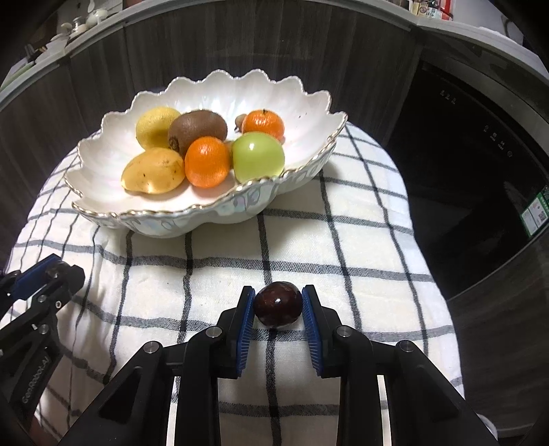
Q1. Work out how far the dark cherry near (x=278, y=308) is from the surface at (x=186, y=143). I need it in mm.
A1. ~168 millimetres

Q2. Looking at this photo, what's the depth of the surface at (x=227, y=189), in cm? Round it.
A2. ~19 centimetres

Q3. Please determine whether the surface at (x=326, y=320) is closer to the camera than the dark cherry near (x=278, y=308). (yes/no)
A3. yes

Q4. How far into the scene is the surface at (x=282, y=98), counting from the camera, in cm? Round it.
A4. ~24 centimetres

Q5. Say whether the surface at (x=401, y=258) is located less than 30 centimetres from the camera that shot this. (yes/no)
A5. yes

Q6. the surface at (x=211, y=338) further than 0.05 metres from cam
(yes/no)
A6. yes

